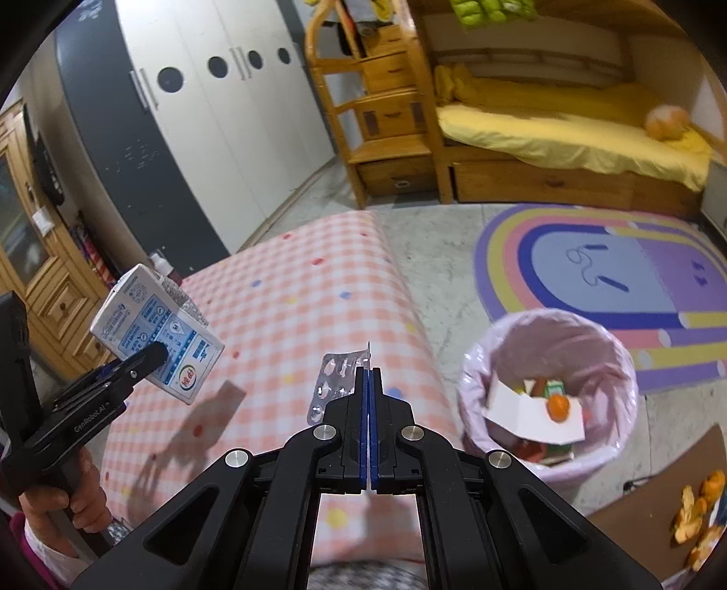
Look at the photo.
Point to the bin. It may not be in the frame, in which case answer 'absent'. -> (545, 395)
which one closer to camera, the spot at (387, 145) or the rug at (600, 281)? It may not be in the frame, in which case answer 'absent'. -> the rug at (600, 281)
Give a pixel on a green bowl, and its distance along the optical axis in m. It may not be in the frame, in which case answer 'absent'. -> absent
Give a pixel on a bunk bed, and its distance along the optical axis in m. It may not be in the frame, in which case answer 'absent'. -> (545, 122), 0.882m
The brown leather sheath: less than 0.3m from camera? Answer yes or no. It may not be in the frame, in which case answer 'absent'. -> absent
